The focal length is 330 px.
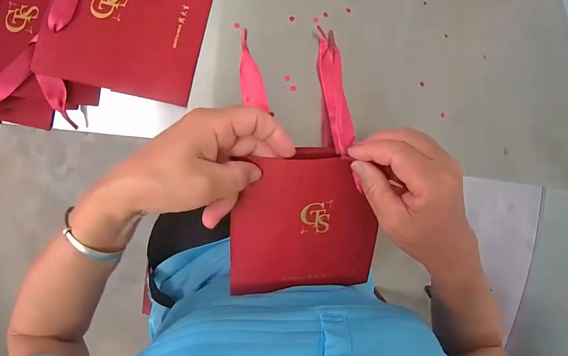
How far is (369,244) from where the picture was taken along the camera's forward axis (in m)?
0.306

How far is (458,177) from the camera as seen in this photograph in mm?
215

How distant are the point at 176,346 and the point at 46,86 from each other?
0.775 feet

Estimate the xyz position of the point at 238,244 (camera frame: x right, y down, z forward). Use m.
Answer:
(-0.040, 0.059, 0.282)

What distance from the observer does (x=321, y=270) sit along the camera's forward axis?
30.0 cm

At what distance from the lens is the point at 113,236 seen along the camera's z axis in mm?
219

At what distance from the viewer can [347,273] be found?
31.0 cm

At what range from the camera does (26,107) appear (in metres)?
0.215

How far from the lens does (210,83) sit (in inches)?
10.78

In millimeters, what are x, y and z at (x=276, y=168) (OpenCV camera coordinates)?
(-6, -7, 260)

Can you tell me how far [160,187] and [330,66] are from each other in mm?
183

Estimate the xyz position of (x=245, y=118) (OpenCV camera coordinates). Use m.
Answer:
(-0.027, -0.041, 0.224)

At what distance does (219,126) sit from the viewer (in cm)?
21.5

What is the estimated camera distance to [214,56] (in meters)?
0.272
